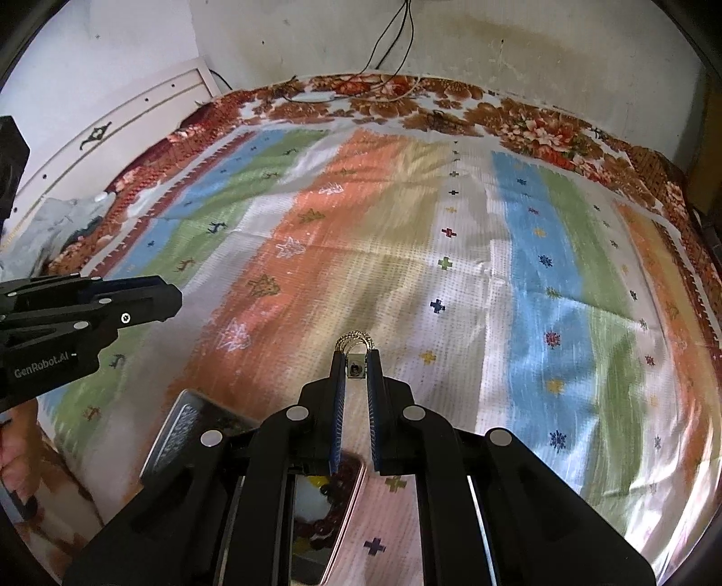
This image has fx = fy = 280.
Relative to the camera, the spread bedsheet @ (451, 270) sits at a depth of 11.9 inches.
Subtracting the depth of the spot at (201, 246) from that of the spot at (321, 123) gives 10.8 inches.
In camera coordinates, the spot at (202, 156) has a depth of 22.8 inches.
Measured in 3D, the distance from the spread bedsheet @ (451, 270) to the spot at (335, 419) is 10.1 inches.
The distance of the spot at (413, 192) from the spot at (321, 123) is about 16.3 inches.
